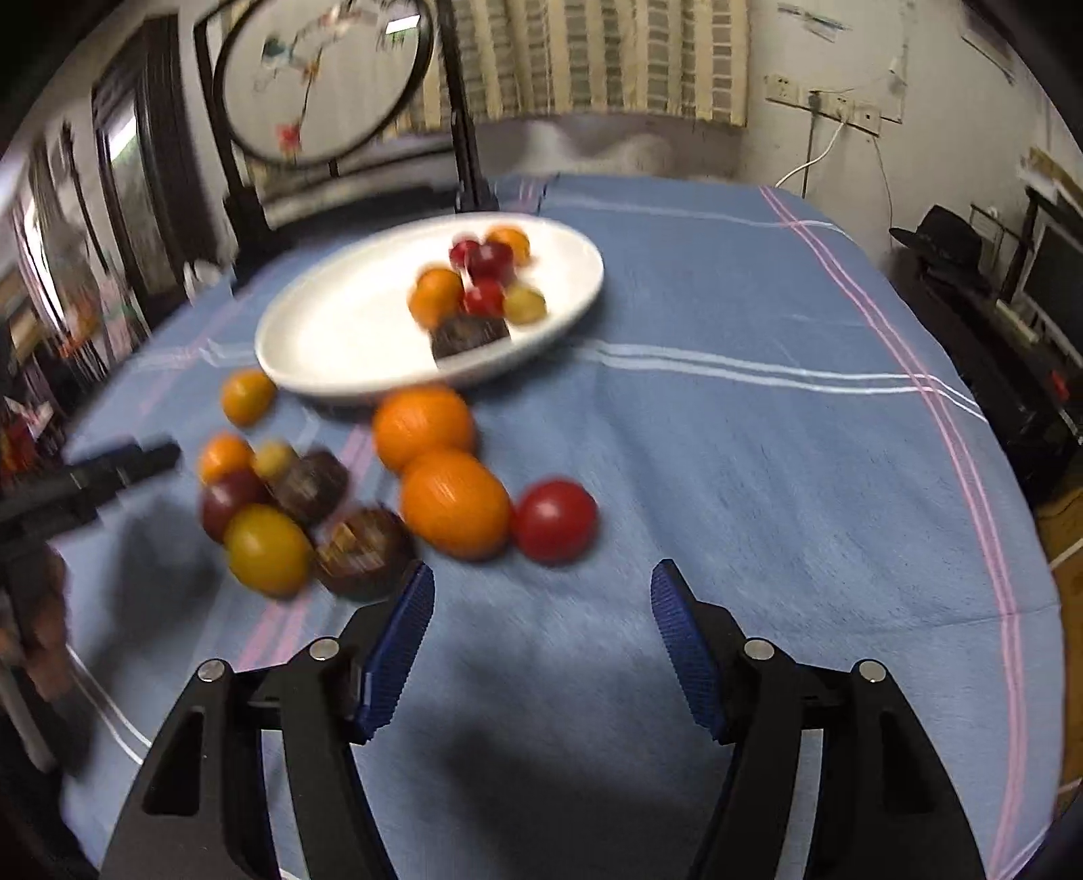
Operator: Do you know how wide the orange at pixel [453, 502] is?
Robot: Close to 4.5 centimeters.
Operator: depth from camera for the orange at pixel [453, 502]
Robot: That's 13.8 centimeters.
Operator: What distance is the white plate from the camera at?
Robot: 27.8 centimeters, roughly.
